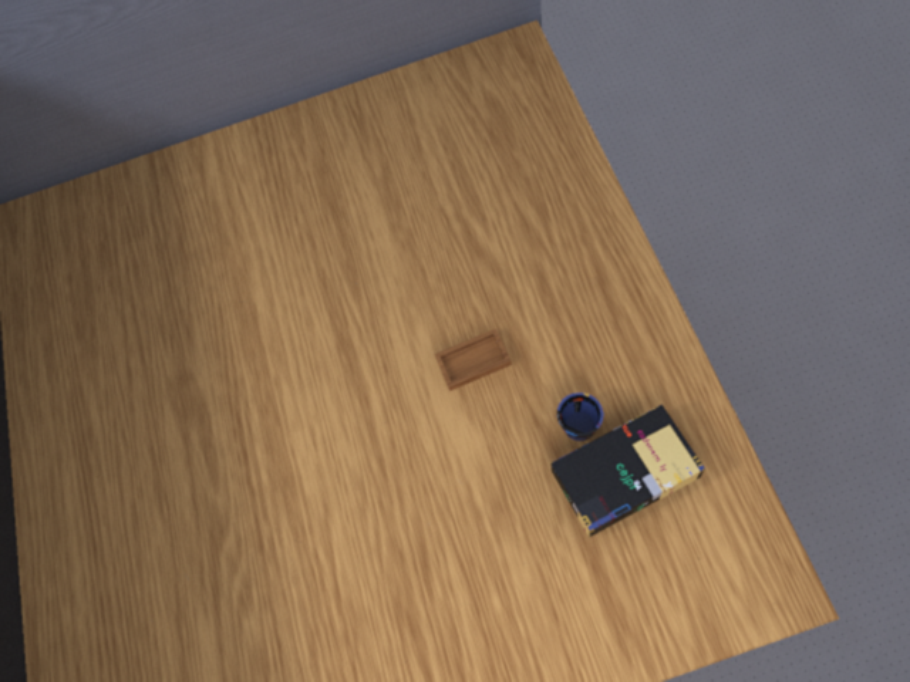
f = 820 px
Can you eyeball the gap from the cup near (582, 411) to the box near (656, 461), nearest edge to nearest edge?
Roughly 0.3 inches
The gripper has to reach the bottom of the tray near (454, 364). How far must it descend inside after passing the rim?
Roughly 0.3 inches
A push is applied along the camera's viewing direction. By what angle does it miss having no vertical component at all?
Roughly 64 deg
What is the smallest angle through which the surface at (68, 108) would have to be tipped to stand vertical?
Roughly 0 deg
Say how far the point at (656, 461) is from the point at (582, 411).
Roughly 4.4 inches
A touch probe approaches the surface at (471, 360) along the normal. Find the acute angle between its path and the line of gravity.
Roughly 0 deg
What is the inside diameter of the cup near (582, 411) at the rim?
Roughly 1.8 inches
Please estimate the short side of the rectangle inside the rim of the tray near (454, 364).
Roughly 1.5 inches
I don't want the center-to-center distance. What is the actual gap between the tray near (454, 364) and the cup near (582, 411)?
Roughly 3.6 inches
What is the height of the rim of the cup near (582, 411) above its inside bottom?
Roughly 1.5 inches
